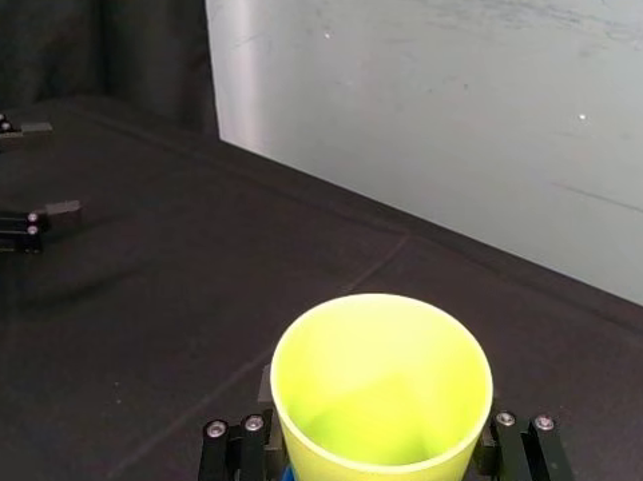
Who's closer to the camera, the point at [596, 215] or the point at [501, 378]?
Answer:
The point at [501, 378] is nearer.
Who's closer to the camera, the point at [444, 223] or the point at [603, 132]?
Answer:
The point at [603, 132] is nearer.
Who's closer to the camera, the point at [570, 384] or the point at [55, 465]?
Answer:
The point at [55, 465] is nearer.
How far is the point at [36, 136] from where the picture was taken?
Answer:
About 365 mm.
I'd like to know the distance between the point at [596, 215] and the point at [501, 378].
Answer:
I get 404 mm.
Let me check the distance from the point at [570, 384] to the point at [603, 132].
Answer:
They're about 388 mm apart.
